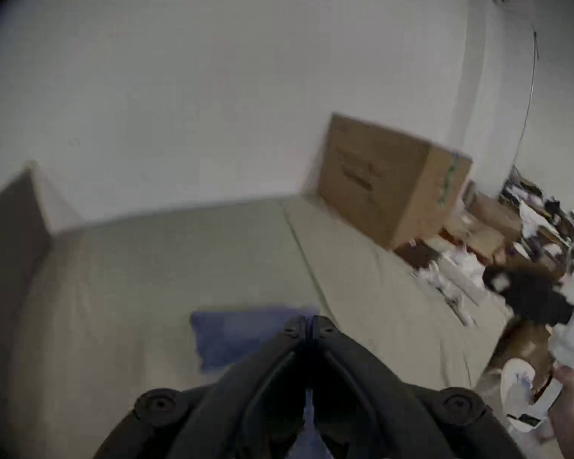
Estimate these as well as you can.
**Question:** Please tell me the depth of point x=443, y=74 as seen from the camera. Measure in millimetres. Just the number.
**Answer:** 1084

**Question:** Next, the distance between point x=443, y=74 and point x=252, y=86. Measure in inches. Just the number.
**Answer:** 61.1

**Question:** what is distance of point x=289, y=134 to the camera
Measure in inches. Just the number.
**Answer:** 39.3

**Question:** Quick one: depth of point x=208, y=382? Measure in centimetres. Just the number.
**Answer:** 34.8

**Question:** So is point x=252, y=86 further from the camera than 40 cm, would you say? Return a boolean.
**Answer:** True

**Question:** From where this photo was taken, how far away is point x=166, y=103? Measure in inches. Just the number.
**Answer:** 26.7

